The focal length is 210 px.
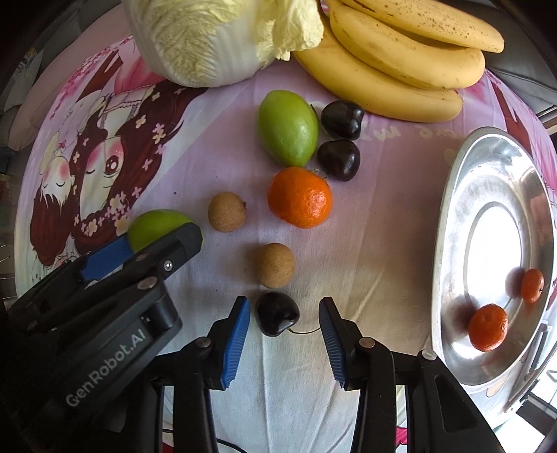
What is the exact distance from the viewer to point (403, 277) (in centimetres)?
13.2

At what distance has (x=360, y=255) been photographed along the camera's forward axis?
13.4cm

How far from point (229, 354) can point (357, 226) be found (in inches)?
4.22

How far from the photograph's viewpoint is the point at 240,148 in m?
0.138

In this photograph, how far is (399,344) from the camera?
0.131m

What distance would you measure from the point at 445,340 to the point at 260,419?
0.550ft

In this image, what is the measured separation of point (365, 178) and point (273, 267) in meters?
0.086

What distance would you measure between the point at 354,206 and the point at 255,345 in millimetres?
117

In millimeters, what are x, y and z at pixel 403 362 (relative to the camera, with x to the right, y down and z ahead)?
(47, 45, 64)

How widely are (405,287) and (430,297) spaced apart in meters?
0.026

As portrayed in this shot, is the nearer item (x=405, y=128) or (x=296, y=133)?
(x=296, y=133)

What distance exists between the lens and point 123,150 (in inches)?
5.66

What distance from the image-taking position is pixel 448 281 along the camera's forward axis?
129mm

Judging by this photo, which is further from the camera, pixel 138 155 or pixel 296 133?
pixel 138 155

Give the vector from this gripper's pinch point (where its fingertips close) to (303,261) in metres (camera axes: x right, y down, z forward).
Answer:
(0.012, -0.026, 0.008)

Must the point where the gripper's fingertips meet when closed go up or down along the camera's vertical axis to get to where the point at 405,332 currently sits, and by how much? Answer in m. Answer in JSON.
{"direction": "down", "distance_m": 0.028}

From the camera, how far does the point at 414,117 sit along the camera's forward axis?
0.124 metres

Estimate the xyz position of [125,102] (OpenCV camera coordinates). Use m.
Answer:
(-0.166, -0.151, 0.141)

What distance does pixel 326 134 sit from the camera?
13.4 cm

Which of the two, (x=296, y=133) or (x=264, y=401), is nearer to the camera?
(x=296, y=133)

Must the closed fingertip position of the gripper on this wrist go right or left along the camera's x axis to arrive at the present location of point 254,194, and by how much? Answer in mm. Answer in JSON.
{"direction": "left", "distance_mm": 19}

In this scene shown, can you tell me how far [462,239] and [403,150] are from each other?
0.086 meters

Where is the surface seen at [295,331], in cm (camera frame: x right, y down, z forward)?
(0.9, 5.8, 13.7)

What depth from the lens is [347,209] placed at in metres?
0.135

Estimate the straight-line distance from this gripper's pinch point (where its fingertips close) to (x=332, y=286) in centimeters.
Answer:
3.4
